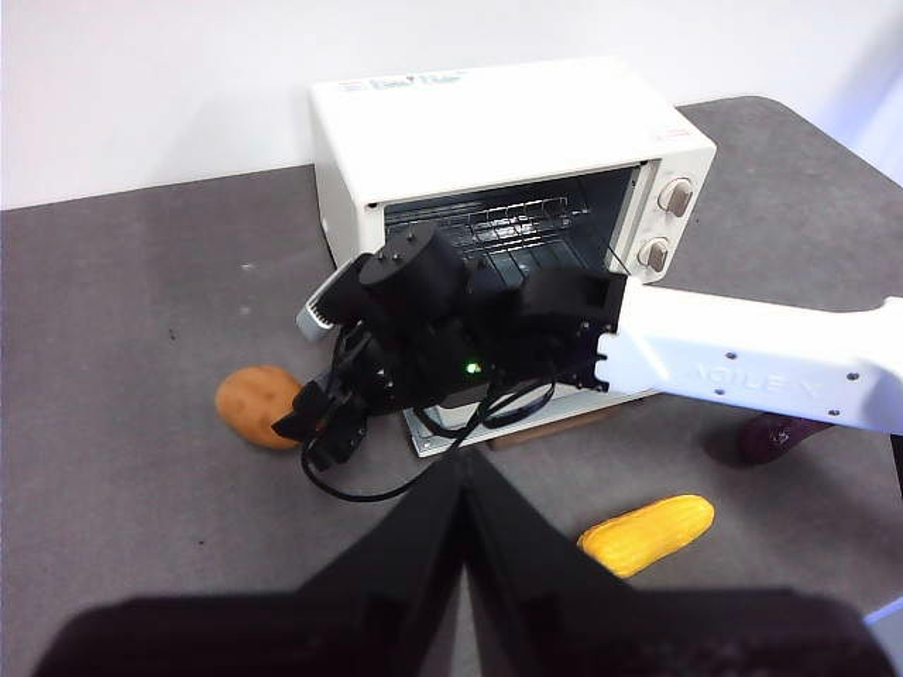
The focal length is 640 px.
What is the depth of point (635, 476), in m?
0.597
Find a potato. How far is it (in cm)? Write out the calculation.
Position in the image: (256, 395)
Edges: (254, 443), (258, 366)
Size in pixels = sqrt((258 - 254)**2 + (443 - 366)**2) = 77 px
Physical size ~ 7.0 cm
Depth = focal length * physical size / size in pixels = 640 * 7.0 / 77 = 58.2 cm
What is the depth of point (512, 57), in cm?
90.6
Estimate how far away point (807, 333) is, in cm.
34.4
